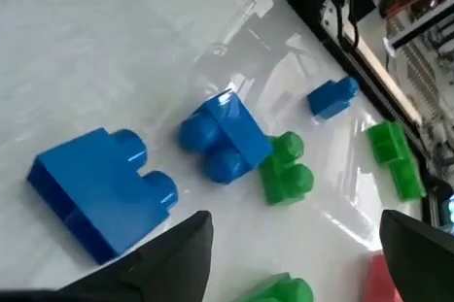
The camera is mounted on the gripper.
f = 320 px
Question: Comparing the gripper with the large blue block at 104,199, is the gripper the one farther to the right?
Answer: yes

Question: If the gripper moves 90 millimeters straight forward, do its fingertips overshoot the position level with the large blue block at 104,199?
Answer: yes

